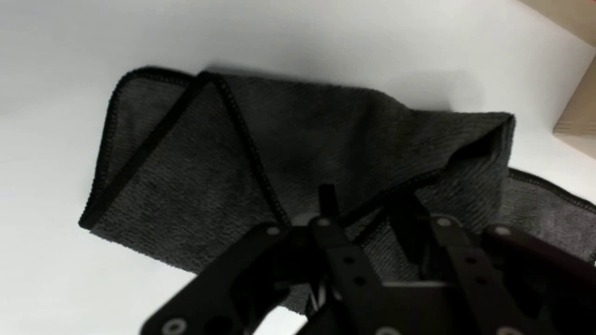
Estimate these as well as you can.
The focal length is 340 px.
depth reading for the spot at (x=238, y=45) ... 7 inches
range the spot at (x=150, y=298) to the spot at (x=10, y=219) ... 3 inches
viewer distance to the spot at (x=10, y=219) ... 7 inches
measured depth of the spot at (x=312, y=41) ... 7 inches
the spot at (x=150, y=298) depth ... 8 inches
distance camera to the spot at (x=100, y=99) ... 7 inches
the spot at (x=40, y=16) camera range ... 7 inches
d(the spot at (x=312, y=41), the spot at (x=40, y=16)) ... 5 inches
